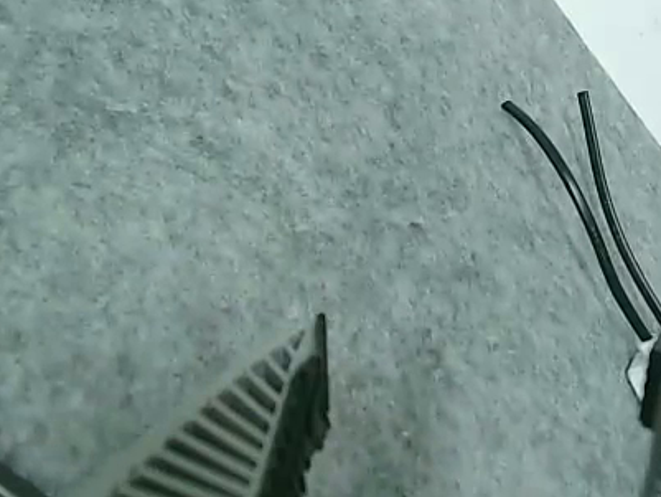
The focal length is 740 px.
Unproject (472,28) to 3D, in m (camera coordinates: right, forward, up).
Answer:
(0.067, 0.344, 0.104)

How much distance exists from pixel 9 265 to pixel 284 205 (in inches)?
3.19

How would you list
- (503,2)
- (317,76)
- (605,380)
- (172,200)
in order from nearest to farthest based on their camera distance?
1. (172,200)
2. (317,76)
3. (605,380)
4. (503,2)

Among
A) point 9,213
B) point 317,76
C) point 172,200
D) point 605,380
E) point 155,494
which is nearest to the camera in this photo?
point 155,494

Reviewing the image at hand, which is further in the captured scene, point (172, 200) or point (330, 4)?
point (330, 4)

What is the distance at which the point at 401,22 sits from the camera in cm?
30.7

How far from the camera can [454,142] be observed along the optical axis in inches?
11.80

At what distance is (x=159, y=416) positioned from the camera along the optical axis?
7.26 inches

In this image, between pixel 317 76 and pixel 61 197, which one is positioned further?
pixel 317 76

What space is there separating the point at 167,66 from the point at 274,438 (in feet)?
0.50

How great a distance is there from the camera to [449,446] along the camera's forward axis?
0.24m

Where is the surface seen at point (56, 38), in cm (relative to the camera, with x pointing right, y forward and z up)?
(-7.1, 20.0, 5.5)

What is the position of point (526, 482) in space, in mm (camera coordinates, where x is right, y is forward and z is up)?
(68, 256, -81)

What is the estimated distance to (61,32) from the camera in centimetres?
20.1

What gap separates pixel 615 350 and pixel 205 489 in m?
0.28

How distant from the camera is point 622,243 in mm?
352

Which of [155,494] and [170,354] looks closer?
[155,494]

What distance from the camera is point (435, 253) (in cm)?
26.7

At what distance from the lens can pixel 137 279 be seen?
19.2 centimetres

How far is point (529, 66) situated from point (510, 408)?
186 millimetres

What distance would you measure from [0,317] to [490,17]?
0.27m

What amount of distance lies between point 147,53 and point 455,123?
0.14m

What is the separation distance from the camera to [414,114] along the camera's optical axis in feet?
0.95
